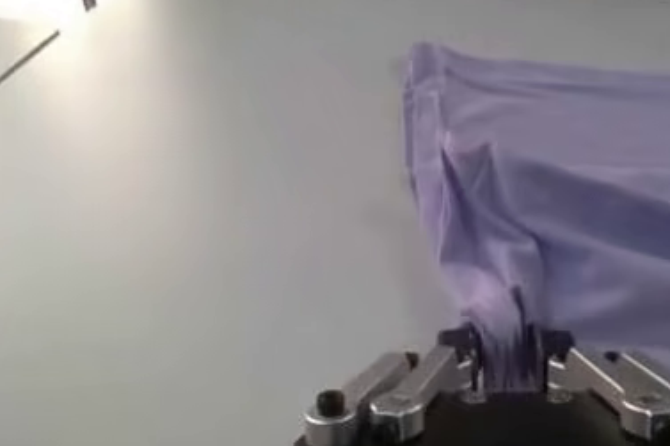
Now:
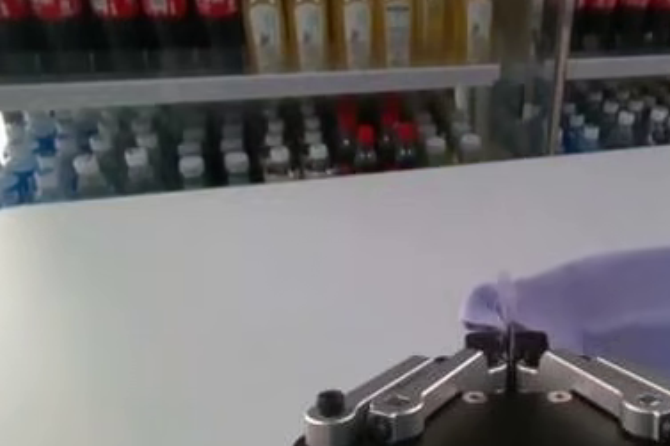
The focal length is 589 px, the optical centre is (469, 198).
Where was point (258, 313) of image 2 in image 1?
[355, 35]
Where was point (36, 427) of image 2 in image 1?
[198, 60]
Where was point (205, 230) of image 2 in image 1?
out of view
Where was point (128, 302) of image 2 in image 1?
[263, 14]
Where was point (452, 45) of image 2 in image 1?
out of view
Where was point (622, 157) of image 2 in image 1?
out of view
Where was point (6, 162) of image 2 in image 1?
out of view
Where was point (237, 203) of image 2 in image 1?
out of view
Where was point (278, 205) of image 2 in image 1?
out of view
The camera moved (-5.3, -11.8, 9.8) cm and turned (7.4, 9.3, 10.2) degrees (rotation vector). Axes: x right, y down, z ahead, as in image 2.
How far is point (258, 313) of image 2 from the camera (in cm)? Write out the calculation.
Match in image 1: (355, 35)
Lens distortion: small
Without the rotation = (355, 35) rotated by (-7.4, -9.3, -10.2) degrees = (235, 140)
Disparity in y = 140 − 313 = -173 px
Pixels from centre = 140 − 198 = -58 px
Depth = (focal length × move down − pixels from centre × move ahead) ÷ disparity = (589 × (-11.8) − (-58) × 9.8) ÷ (-173) = (-6950.2 − (-568.4)) ÷ (-173) = -6381.8 ÷ (-173) = 36.9 cm
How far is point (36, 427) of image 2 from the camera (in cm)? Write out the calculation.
Match in image 1: (198, 60)
Lens distortion: small
Without the rotation = (198, 60) rotated by (-7.4, -9.3, -10.2) degrees = (62, 191)
Disparity in y = 191 − 427 = -236 px
Pixels from centre = 191 − 198 = -7 px
Depth = (focal length × move down − pixels from centre × move ahead) ÷ disparity = (589 × (-11.8) − (-7) × 9.8) ÷ (-236) = (-6950.2 − (-68.6)) ÷ (-236) = -6881.6 ÷ (-236) = 29.2 cm
